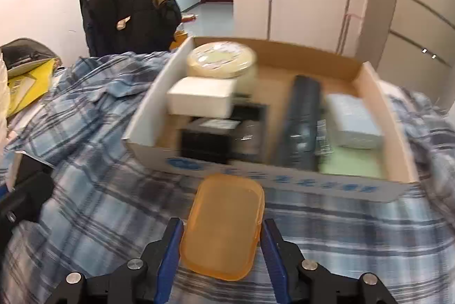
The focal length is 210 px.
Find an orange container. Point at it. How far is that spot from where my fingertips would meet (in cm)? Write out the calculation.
Where the fingertips would meet: pixel (221, 227), depth ≈ 12.9 cm
Orange container: pixel (223, 229), depth ≈ 11.0 cm
Forward = object depth - fingertip depth = 11.0 - 12.9 = -1.9 cm
Right of the fingertips ≈ 0.1 cm
Down from the fingertips ≈ -0.5 cm
Straight-line distance = √(forward² + right² + down²) = √((-1.9)² + 0.1² + (-0.5)²) = 2.0 cm
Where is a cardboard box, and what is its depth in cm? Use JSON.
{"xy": [151, 133], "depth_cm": 18.8}
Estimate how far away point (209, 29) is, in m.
2.295
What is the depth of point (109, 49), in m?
1.118
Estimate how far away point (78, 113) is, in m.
0.209
